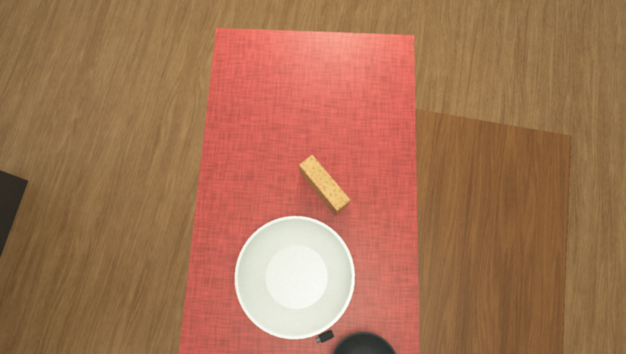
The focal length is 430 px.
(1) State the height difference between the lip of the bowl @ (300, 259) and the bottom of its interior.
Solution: 0.07 m
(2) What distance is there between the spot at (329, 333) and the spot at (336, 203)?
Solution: 0.22 m
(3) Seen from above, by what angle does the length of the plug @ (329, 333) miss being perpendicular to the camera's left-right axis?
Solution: 67 degrees
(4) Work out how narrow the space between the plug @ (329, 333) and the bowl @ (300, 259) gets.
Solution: 0.03 m
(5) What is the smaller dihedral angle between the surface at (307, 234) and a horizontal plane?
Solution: 52 degrees
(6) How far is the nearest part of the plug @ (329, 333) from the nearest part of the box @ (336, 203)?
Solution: 0.19 m
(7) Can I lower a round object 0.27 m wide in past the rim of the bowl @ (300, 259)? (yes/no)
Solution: No
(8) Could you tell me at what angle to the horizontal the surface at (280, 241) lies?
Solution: 44 degrees
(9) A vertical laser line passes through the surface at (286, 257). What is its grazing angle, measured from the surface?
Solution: 90 degrees
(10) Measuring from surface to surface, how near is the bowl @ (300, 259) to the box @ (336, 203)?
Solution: 0.03 m
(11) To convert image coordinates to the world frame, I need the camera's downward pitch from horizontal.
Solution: 75 degrees
